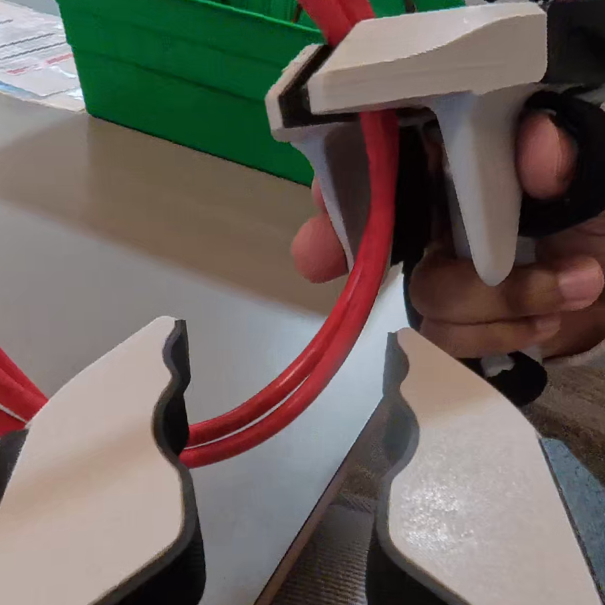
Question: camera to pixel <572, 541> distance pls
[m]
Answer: Looks like 0.069 metres.

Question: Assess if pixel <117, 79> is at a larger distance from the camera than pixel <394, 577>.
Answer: yes

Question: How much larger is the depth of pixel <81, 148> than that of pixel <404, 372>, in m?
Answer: Around 0.302 metres deeper.

